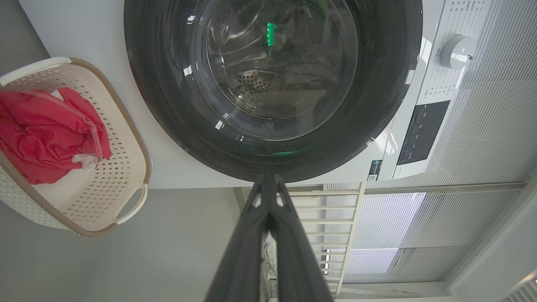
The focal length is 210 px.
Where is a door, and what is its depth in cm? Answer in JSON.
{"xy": [168, 84], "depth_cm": 36.9}
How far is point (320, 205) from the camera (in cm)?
146.4
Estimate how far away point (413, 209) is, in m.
1.432
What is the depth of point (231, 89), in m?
0.436
